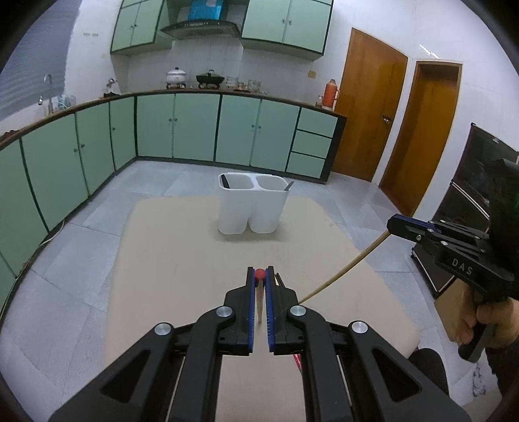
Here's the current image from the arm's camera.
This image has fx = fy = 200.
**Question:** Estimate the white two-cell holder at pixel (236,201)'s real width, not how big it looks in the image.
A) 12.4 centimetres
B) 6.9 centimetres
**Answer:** B) 6.9 centimetres

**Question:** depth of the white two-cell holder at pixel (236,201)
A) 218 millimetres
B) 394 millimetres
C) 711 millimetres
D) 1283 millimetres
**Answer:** B) 394 millimetres

